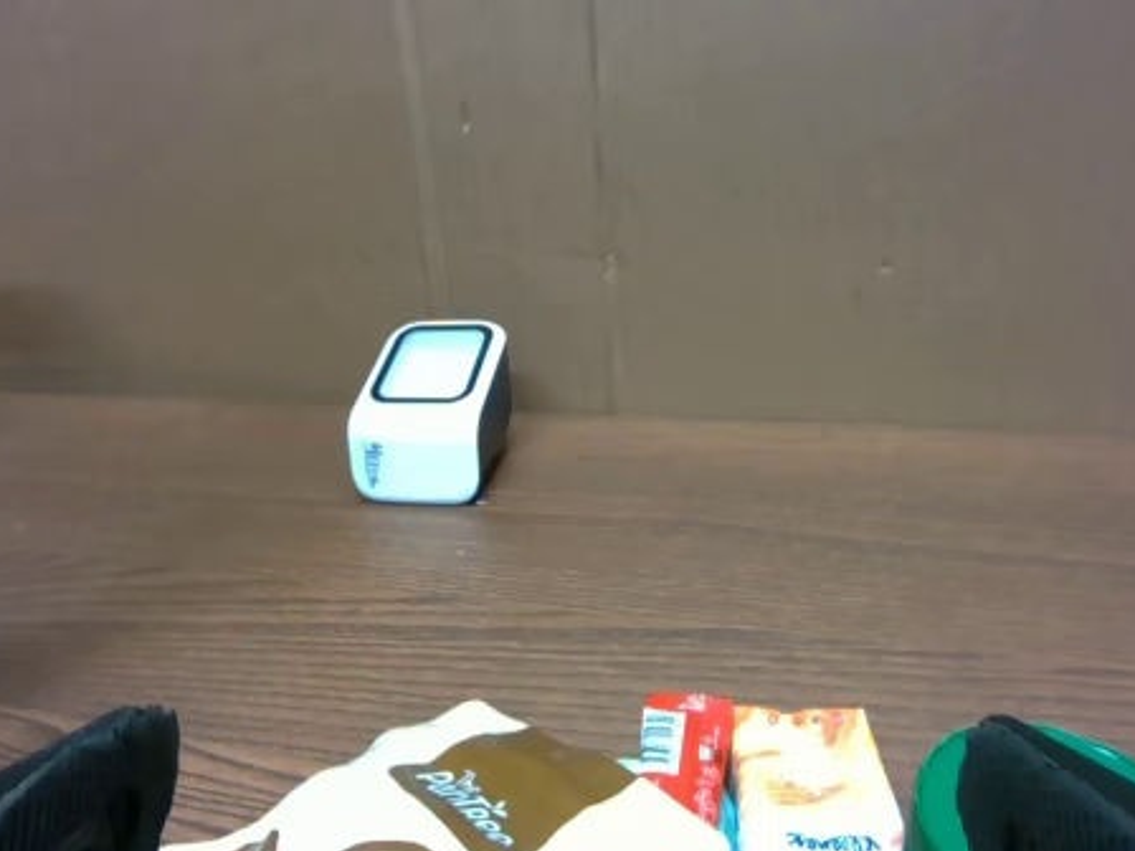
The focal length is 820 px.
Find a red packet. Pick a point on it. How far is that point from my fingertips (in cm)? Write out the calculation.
Where the fingertips would meet: at (568, 754), depth ≈ 9.5 cm
Red packet: at (687, 720), depth ≈ 30.6 cm
Ahead = object depth − fingertip depth = 30.6 − 9.5 = 21.1 cm
Right of the fingertips ≈ 4.4 cm
Down from the fingertips ≈ 6.5 cm
Total distance = √(ahead² + right² + down²) = √(21.1² + 4.4² + 6.5²) = 22.5 cm
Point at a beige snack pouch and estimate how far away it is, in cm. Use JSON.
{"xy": [480, 819], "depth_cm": 27.2}
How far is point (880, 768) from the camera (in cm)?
28.7
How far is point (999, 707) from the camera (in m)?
0.342
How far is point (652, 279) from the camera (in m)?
0.604
